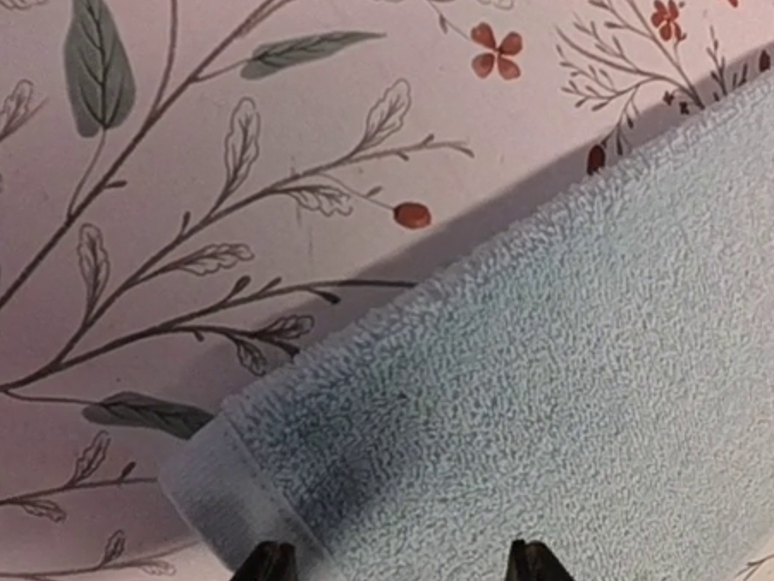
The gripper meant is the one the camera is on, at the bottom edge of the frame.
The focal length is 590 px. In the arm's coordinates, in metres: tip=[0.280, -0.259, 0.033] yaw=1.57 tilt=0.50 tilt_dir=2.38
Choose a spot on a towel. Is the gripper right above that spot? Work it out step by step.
Towel: pixel (630, 382)
Going straight down, the gripper lands at: (360, 507)
Error right in the image ≈ 0.070 m
Error up in the image ≈ 0.020 m
Image right, in the arm's axes = (cos(yaw), sin(yaw)) = (cos(1.57), sin(1.57)) = (0.001, 1.000)
Image up, in the arm's axes = (-sin(yaw), cos(yaw)) = (-1.000, 0.001)
Move = error right * image right + error up * image up = 0.070 * (0.001, 1.000) + 0.020 * (-1.000, 0.001) = (-0.020, 0.070) m
Target = tip + move = (0.280, -0.259) + (-0.020, 0.070) = (0.260, -0.189) m
Length of the move = sqrt((-0.020)^2 + 0.070^2) = 0.073 m
Lined up (within 0.02 m)? 0.073 >= 0.02, so no
